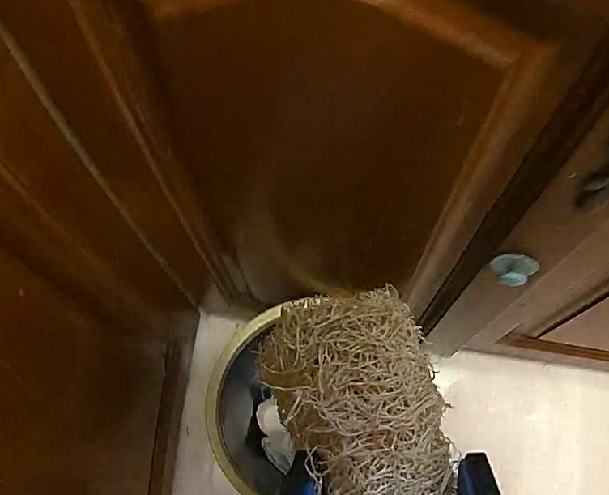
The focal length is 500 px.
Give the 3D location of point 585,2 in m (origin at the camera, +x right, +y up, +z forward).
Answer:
(0.094, 0.095, 0.147)

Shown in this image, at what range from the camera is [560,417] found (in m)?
0.67

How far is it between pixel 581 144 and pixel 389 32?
0.11m

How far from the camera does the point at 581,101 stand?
0.642 feet

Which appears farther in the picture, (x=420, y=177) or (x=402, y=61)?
(x=420, y=177)

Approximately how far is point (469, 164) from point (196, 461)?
0.57 m

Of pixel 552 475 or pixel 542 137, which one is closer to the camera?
pixel 542 137

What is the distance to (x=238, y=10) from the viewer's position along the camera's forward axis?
196 mm

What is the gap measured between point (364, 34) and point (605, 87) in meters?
0.10

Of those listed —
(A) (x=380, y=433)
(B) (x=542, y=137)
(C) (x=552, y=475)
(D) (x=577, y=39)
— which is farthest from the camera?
(C) (x=552, y=475)

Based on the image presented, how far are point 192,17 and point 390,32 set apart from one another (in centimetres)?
8.5

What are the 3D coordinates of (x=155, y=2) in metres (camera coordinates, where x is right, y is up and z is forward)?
(-0.068, 0.107, 0.193)

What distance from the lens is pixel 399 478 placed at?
10.0cm

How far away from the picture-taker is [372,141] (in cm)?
26.9

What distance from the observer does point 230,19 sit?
0.20m

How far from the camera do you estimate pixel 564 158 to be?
0.24 m

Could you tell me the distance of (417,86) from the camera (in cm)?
21.9

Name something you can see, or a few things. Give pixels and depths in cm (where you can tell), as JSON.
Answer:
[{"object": "round trash bin", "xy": [232, 407]}, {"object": "tan loofah sponge", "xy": [366, 439], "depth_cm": 10.3}]
